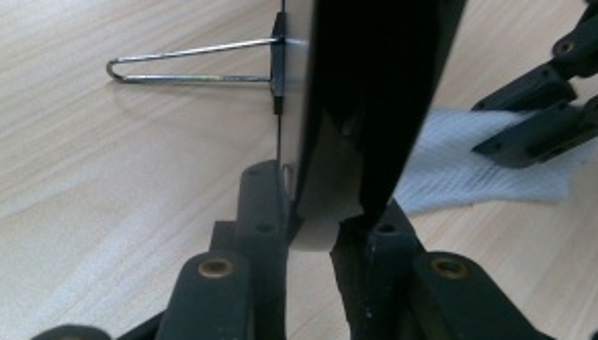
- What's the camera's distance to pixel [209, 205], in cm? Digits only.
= 17.2
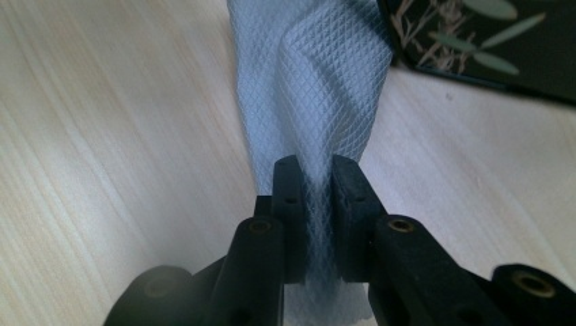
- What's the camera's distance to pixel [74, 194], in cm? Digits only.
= 13.0
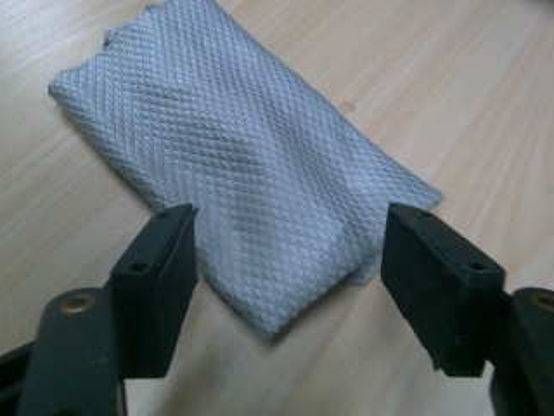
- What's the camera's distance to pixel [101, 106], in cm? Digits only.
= 13.5
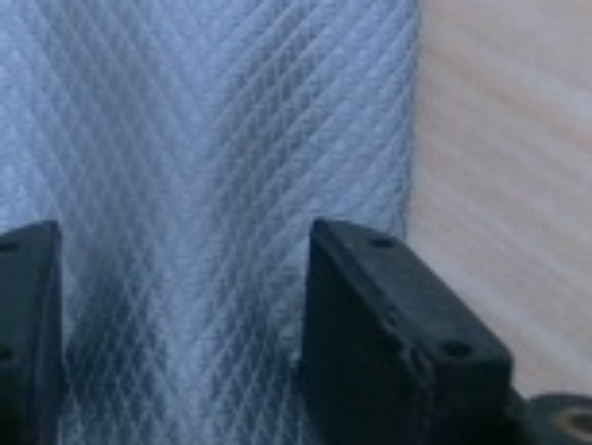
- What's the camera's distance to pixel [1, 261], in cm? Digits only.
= 8.2
